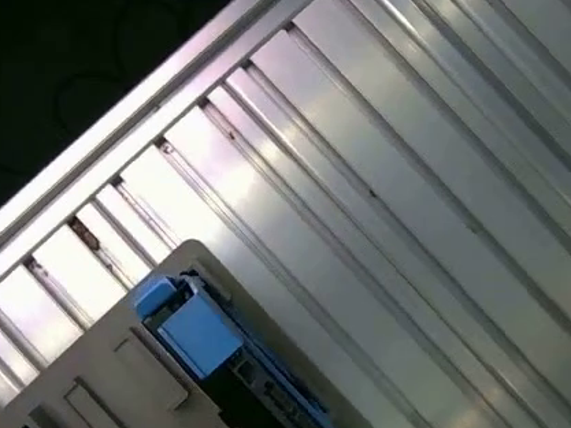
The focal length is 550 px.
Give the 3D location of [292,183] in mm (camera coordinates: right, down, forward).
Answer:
(4, -20, 375)

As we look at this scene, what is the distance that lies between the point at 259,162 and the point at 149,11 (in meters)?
0.974

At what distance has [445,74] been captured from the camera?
0.398 m

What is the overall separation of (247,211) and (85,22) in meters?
1.015

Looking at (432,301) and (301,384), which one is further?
(432,301)

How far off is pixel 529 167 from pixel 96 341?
0.317m

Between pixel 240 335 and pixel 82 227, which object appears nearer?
pixel 240 335

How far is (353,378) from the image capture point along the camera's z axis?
36.2 cm

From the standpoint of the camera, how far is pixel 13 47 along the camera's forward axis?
3.846 ft

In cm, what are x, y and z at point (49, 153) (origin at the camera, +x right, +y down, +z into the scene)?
(-51.6, -13.3, 116.3)

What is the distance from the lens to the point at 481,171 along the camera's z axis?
1.278 feet

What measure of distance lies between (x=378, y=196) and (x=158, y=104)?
16.5 cm

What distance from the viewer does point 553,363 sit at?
0.379 metres

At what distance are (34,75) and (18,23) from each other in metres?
0.122

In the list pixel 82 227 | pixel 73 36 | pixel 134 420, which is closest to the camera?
pixel 134 420

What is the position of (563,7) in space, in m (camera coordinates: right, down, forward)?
(0.194, -0.145, 0.409)

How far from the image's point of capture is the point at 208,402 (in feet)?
1.118

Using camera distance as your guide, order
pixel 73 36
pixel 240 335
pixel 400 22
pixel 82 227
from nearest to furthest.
pixel 240 335
pixel 82 227
pixel 400 22
pixel 73 36

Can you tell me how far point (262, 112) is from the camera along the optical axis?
1.243 feet

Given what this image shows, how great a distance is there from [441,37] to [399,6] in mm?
37

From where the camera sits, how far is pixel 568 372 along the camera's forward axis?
1.245ft

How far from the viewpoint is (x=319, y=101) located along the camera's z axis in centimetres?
38.4
